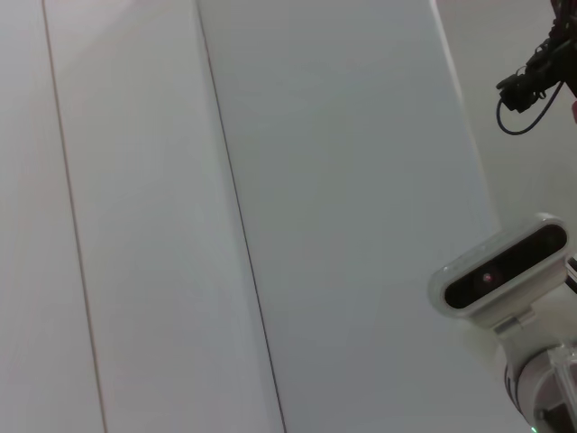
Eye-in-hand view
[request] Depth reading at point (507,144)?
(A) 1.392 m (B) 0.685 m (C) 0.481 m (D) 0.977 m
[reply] A
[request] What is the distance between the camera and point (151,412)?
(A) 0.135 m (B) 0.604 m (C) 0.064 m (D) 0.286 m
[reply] B
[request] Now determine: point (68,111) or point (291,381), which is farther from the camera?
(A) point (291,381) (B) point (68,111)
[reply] A
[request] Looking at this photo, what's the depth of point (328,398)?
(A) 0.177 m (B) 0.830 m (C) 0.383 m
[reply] B
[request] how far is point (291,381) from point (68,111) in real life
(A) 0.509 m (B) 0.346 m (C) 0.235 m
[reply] A
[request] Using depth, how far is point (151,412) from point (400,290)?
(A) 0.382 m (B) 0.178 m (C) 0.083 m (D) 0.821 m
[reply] A
